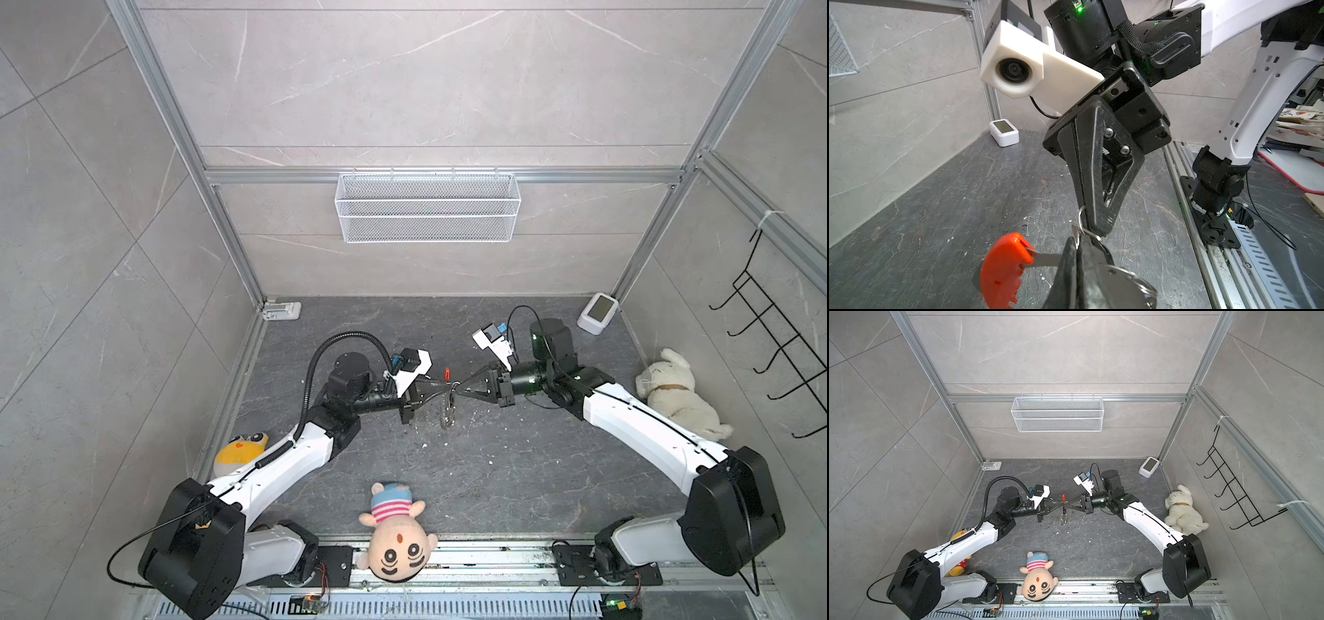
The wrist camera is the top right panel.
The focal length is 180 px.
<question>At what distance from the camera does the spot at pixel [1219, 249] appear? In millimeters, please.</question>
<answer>364 mm.</answer>
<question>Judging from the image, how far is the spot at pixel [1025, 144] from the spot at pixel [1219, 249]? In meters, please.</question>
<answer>Straight line: 0.613 m.</answer>
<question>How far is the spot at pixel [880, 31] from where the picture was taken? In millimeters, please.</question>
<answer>The spot at pixel [880, 31] sits about 398 mm away.</answer>
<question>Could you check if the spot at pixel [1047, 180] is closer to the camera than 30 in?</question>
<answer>yes</answer>
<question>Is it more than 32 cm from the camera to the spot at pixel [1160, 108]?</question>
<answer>no</answer>
